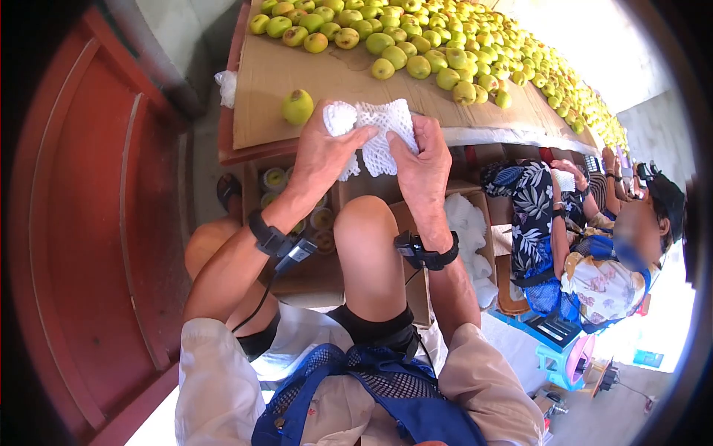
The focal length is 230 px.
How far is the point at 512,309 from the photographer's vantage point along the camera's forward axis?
25.52 inches

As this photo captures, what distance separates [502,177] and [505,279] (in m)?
0.36

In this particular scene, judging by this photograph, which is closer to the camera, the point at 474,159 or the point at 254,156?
the point at 254,156

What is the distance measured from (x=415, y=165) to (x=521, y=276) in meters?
0.61

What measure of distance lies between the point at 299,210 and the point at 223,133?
0.994ft

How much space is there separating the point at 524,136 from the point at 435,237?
564 mm

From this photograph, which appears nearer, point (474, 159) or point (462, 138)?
point (462, 138)

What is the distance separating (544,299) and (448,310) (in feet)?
1.59

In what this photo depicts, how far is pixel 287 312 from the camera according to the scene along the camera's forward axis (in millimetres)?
441

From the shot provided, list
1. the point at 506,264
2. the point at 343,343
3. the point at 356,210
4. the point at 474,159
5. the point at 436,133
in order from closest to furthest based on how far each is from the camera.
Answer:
the point at 436,133
the point at 356,210
the point at 343,343
the point at 506,264
the point at 474,159

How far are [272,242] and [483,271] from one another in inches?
25.66

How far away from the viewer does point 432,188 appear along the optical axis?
270 mm

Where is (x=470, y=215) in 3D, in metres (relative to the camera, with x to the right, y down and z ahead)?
(0.373, -0.048, 0.666)

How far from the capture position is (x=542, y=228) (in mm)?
497

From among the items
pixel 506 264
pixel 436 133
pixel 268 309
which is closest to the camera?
pixel 436 133

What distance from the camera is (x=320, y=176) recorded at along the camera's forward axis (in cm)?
26.2

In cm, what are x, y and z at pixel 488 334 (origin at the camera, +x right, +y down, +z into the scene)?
(66.6, 51.1, 90.2)

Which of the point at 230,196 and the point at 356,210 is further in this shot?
the point at 230,196

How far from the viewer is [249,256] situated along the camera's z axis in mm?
268

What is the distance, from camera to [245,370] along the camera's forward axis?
0.884ft

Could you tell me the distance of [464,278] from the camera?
1.063 ft

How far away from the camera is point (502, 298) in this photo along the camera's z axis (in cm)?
68.0

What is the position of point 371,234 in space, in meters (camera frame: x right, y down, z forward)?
(0.026, 0.006, 0.346)
